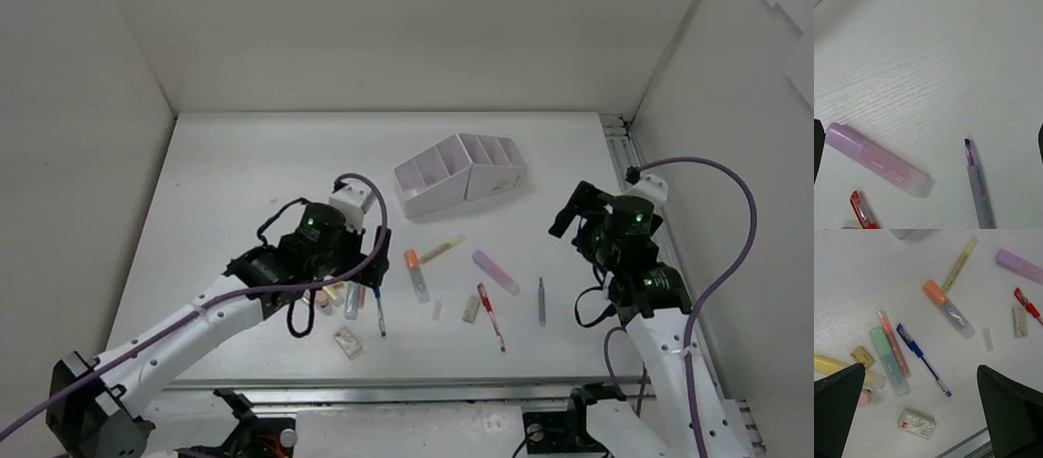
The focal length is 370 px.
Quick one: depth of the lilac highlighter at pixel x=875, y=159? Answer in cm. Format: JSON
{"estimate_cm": 36.7}
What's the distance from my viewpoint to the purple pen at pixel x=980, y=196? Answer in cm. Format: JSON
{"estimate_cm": 34.4}
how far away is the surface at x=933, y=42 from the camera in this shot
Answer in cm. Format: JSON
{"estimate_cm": 37.6}
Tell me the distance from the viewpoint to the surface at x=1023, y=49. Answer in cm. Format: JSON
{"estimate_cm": 34.9}
